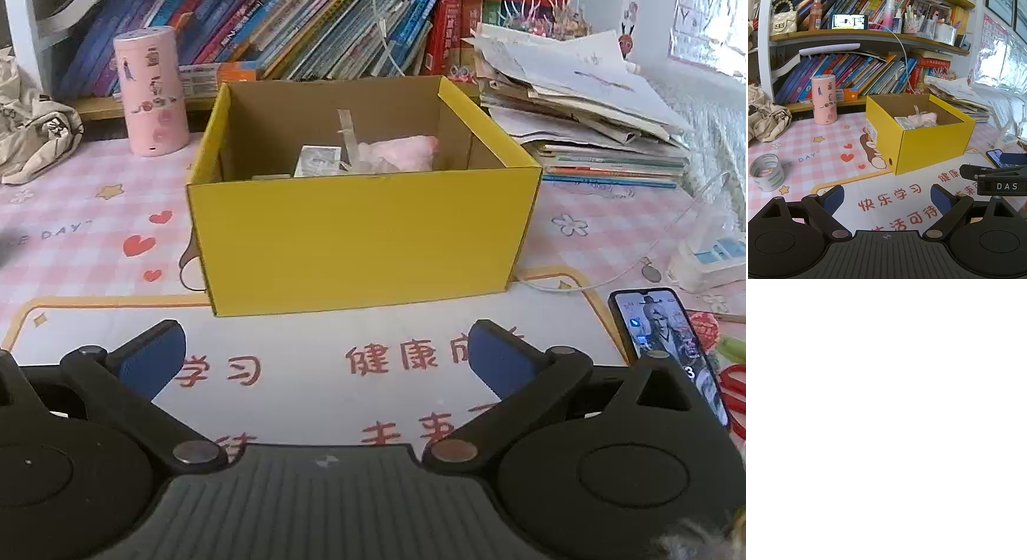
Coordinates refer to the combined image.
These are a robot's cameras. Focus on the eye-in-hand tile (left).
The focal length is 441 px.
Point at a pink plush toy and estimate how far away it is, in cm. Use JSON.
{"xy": [402, 152], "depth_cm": 38.9}
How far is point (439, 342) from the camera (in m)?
0.31
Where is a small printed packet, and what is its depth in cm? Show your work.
Location: (319, 161)
Edge pixels: (297, 161), (342, 161)
Span in the image = 342 − 297 = 45 px
Real span ≈ 4.2 cm
Distance from the camera = focal length × real span ÷ span in the image = 441 × 4.2 ÷ 45 = 41.2 cm
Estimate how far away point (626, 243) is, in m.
0.40
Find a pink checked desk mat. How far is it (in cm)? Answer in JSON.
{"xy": [62, 204], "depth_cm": 46.3}
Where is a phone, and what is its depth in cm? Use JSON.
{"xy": [662, 339], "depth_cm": 26.9}
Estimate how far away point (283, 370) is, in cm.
28.9
